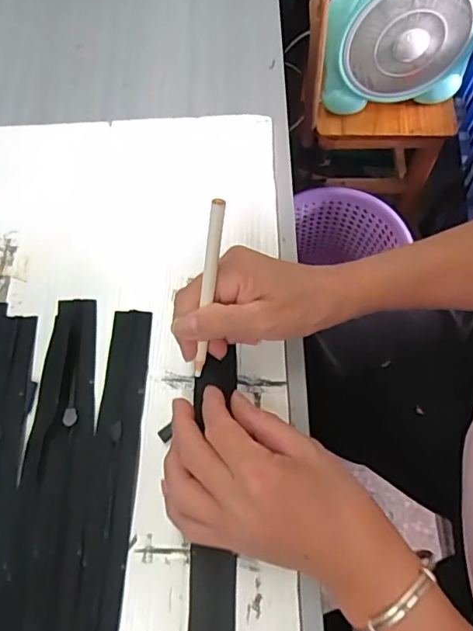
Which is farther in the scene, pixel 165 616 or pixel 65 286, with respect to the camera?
pixel 65 286

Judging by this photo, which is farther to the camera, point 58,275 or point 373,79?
point 373,79

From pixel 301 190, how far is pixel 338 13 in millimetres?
345

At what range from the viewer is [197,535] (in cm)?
32.5

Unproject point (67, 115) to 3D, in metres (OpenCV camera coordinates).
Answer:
(-0.162, -0.193, 0.481)

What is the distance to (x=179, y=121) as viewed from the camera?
18.48 inches

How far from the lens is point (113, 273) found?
424 millimetres

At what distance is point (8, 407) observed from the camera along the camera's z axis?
14.97 inches

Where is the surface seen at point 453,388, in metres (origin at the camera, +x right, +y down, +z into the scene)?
(0.197, 0.065, 0.493)

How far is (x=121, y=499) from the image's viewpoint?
365mm

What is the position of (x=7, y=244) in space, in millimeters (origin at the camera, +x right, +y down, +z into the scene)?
(-196, -61, 432)

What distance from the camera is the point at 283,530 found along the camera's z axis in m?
0.30

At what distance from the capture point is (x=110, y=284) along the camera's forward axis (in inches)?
16.56

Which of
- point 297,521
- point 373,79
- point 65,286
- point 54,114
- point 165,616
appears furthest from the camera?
point 373,79

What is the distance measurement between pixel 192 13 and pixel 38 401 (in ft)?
1.44

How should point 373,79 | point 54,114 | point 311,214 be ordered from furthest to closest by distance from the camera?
point 311,214
point 373,79
point 54,114

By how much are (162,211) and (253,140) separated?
10.6 cm

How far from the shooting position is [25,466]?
1.205 ft

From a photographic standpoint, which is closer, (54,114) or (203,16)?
(54,114)

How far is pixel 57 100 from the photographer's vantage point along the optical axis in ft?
1.59

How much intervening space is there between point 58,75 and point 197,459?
0.40 m

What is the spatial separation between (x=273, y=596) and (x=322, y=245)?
77.3 centimetres

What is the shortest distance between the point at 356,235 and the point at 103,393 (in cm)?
73.7
